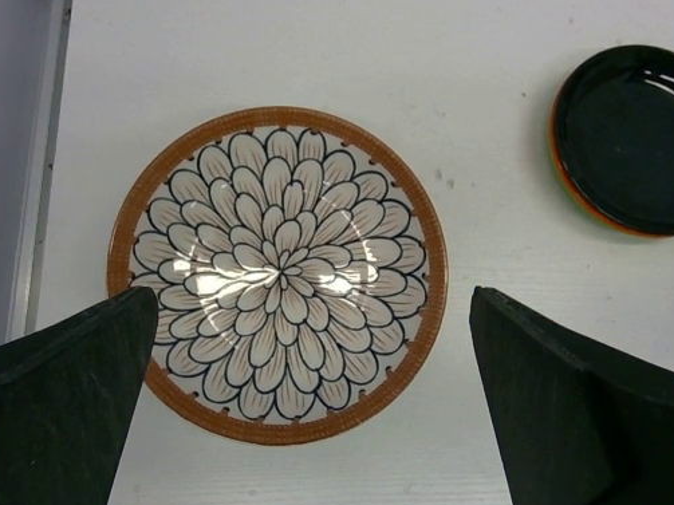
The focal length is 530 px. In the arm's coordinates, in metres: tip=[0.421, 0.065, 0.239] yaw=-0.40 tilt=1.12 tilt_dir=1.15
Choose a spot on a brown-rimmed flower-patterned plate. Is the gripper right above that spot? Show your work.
Brown-rimmed flower-patterned plate: at (282, 235)
Spot straight below the gripper: (311, 335)
Error right in the image ≈ -0.019 m
Error up in the image ≈ 0.064 m
Image right, in the arm's axes = (cos(yaw), sin(yaw)) = (cos(-0.40), sin(-0.40)) = (0.921, -0.389)
Image up, in the arm's axes = (-sin(yaw), cos(yaw)) = (0.389, 0.921)
Move = error right × image right + error up × image up = -0.019 × (0.921, -0.389) + 0.064 × (0.389, 0.921) = (0.007, 0.066) m
Goal = tip + move = (0.421, 0.065) + (0.007, 0.066) = (0.428, 0.131) m
Distance to move = √(0.007² + 0.066²) = 0.066 m
Lined up (within 0.02 m)? 0.066 ≥ 0.02, so no
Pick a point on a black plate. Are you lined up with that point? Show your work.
Black plate: at (647, 137)
Spot straight below the gripper: (311, 335)
Error right in the image ≈ 0.256 m
Error up in the image ≈ 0.149 m
Image right, in the arm's axes = (cos(yaw), sin(yaw)) = (cos(-0.40), sin(-0.40)) = (0.921, -0.389)
Image up, in the arm's axes = (-sin(yaw), cos(yaw)) = (0.389, 0.921)
Move = error right × image right + error up × image up = 0.256 × (0.921, -0.389) + 0.149 × (0.389, 0.921) = (0.294, 0.038) m
Goal = tip + move = (0.421, 0.065) + (0.294, 0.038) = (0.715, 0.103) m
Distance to move = √(0.294² + 0.038²) = 0.296 m
Lined up (within 0.02 m)? 0.296 ≥ 0.02, so no
